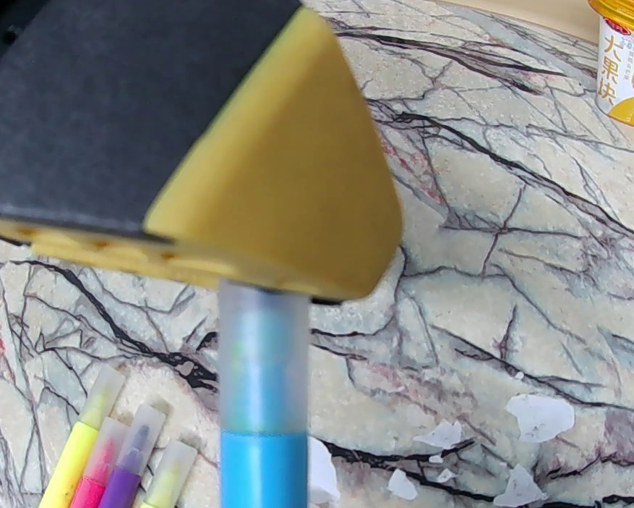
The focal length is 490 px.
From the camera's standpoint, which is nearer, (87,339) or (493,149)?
(87,339)

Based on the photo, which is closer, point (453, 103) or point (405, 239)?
point (405, 239)

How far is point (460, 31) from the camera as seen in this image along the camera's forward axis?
407mm

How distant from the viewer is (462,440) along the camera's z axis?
0.205 m

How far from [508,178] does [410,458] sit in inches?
7.25

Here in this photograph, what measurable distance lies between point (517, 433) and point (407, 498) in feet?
0.196

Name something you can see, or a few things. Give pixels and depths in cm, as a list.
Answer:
- blue pen (262, 492): 6.7 cm

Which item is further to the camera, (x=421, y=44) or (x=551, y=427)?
(x=421, y=44)

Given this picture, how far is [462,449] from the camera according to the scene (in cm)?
20.2

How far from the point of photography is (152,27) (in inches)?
1.79

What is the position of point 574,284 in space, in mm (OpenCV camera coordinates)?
(144, 14, 241)

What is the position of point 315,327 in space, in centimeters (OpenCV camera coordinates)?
(-0.1, 3.8, 25.2)

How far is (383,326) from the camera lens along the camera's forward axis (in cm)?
24.6

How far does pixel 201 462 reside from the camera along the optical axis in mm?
217

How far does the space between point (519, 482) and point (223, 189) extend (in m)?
0.204

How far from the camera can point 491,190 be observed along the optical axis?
287 millimetres

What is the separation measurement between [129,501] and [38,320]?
0.149m

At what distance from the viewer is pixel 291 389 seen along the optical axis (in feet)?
0.240
